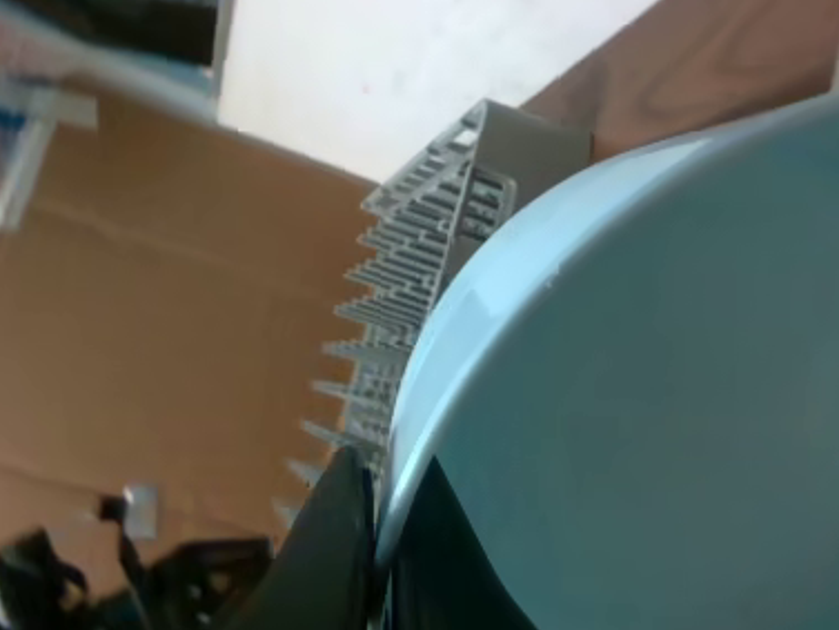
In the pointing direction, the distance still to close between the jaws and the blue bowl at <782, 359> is 1.2 inches.
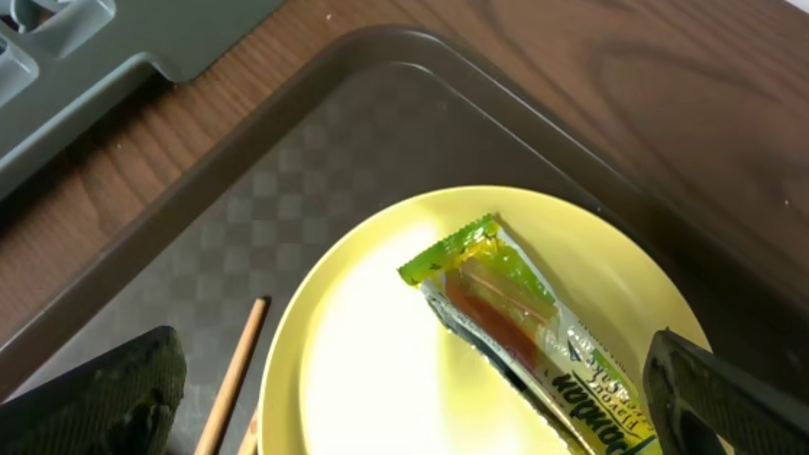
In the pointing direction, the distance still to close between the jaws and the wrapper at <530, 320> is 3.4 inches.
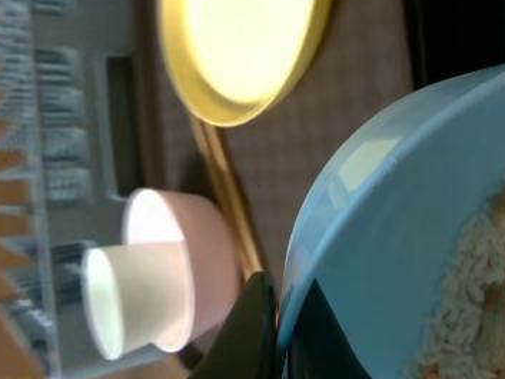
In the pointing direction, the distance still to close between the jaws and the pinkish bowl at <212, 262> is 7.1 inches.
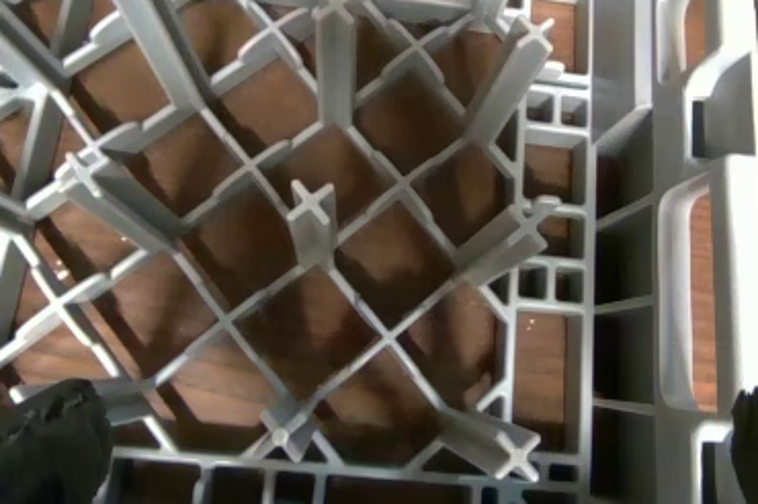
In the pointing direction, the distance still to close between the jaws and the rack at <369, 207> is 5.4 inches.
